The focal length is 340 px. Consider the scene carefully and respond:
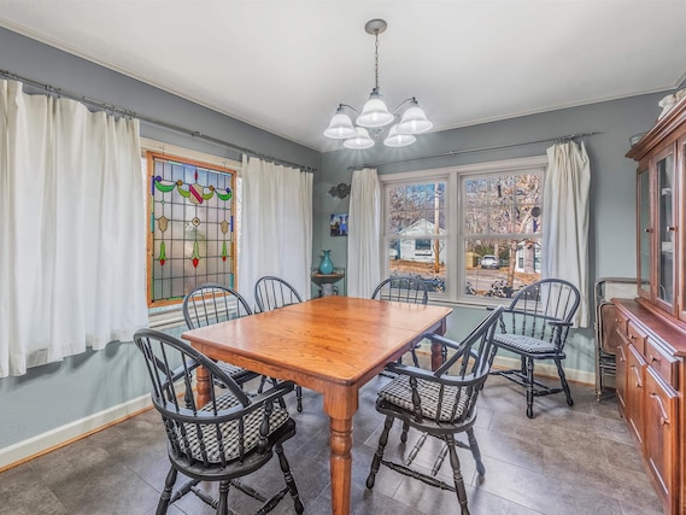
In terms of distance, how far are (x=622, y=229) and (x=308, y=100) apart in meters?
2.95

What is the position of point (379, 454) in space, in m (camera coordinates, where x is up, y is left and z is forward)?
(-1.02, -0.18, 1.75)

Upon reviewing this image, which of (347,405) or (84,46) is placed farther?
(84,46)

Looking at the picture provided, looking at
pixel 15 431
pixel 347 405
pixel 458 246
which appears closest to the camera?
pixel 347 405

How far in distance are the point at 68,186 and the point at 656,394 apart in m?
3.49

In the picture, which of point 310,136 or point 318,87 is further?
point 310,136

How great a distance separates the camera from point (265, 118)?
134 inches

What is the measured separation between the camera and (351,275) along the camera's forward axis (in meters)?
4.16

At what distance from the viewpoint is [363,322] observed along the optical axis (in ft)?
7.10

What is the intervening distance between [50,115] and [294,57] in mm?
1571

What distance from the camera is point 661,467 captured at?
5.44 ft

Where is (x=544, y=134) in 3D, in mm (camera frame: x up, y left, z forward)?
(1160, -1891, 3270)

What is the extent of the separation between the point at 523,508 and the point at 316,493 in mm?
1002

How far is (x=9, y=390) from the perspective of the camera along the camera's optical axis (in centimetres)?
188

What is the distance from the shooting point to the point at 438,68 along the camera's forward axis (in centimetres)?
244

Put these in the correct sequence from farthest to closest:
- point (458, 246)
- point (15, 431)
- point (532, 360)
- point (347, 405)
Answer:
point (458, 246)
point (532, 360)
point (15, 431)
point (347, 405)

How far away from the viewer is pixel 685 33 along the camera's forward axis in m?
2.11

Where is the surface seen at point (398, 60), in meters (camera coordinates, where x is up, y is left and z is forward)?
(1.35, -0.38, 2.33)

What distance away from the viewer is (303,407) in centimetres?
260

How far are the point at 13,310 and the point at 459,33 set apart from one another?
3.04 meters

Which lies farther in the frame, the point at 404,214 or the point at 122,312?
the point at 404,214

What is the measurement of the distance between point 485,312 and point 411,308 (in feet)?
4.59

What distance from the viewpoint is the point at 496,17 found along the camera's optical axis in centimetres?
192
